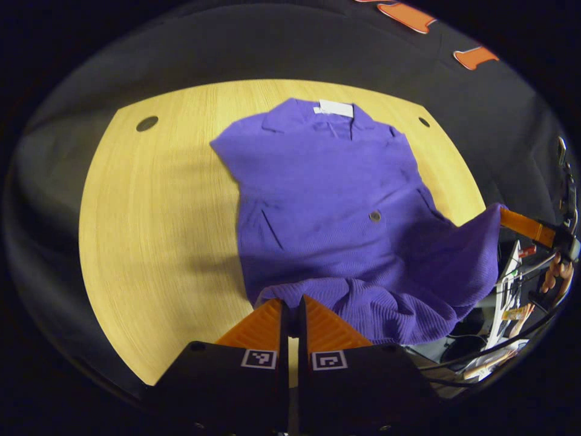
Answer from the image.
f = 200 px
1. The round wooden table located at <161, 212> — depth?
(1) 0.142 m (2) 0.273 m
(2)
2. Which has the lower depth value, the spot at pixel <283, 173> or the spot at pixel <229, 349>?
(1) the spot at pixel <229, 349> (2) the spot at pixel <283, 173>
(1)
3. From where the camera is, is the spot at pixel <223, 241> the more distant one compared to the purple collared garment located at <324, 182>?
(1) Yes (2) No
(2)
